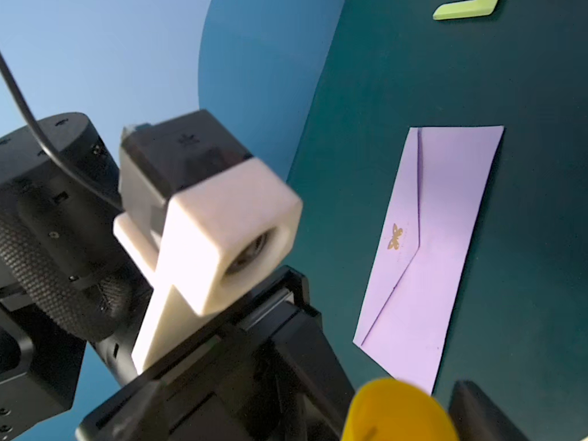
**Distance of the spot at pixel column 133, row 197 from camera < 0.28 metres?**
yep

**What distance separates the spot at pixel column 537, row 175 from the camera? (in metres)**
0.278

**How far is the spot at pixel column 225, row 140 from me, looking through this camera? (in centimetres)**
11.6

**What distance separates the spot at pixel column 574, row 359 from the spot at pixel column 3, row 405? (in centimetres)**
31.3

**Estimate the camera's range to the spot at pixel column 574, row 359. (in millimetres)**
236

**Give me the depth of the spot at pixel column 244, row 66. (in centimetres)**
61.2

